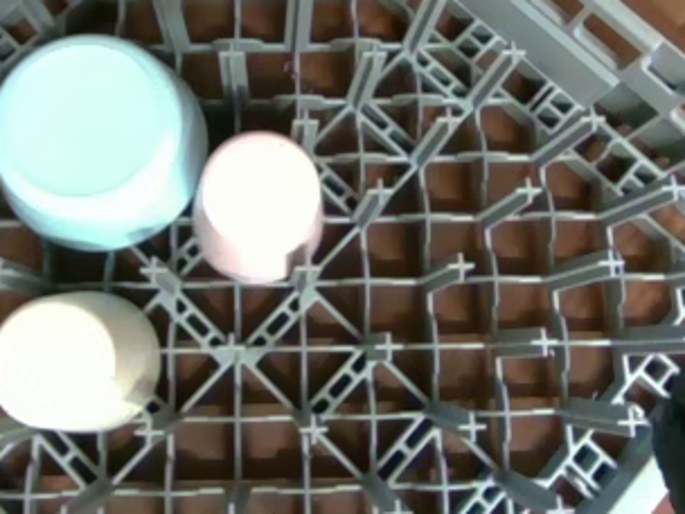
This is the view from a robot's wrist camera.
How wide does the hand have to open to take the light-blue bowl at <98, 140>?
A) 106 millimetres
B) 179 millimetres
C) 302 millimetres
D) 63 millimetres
A)
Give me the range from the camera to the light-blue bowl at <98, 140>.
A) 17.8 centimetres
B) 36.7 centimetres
B)
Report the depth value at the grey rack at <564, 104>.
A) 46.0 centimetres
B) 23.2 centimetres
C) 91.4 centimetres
A)
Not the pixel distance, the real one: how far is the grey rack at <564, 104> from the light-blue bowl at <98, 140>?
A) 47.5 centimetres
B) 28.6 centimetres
B)
